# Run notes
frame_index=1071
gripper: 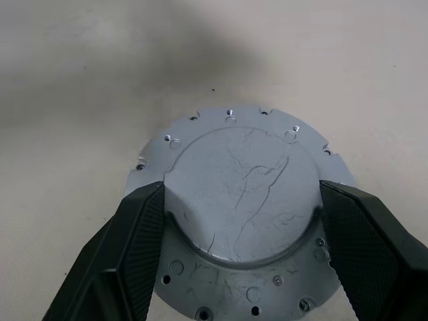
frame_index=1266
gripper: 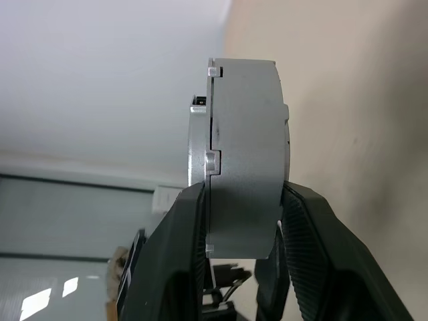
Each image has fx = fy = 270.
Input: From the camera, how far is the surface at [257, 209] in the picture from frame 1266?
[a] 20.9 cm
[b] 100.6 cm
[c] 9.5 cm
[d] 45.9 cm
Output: c
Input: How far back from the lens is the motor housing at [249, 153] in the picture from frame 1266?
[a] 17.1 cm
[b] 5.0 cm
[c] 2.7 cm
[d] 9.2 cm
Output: d
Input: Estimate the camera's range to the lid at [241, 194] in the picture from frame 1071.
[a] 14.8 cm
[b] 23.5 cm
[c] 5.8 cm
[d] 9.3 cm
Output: d
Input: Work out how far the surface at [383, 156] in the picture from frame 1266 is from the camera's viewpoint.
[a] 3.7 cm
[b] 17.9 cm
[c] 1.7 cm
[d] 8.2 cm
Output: b
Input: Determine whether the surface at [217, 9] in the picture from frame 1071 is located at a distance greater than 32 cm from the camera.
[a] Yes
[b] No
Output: b
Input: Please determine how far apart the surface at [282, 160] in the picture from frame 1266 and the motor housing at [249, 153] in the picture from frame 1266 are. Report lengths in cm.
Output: 1.2 cm
